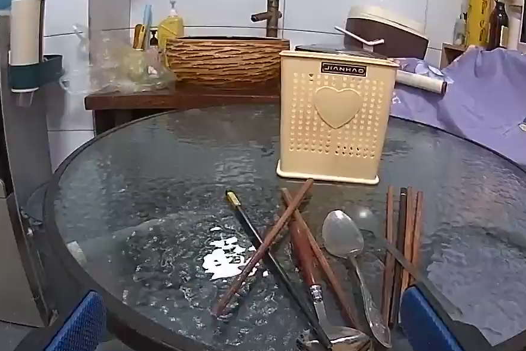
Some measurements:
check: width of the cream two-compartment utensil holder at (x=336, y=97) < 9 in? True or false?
true

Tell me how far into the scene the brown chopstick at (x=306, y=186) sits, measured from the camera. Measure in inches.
16.3 in

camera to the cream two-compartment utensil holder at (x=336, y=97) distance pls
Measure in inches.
16.4 in

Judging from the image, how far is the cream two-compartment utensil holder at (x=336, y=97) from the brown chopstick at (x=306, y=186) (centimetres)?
11.1 cm

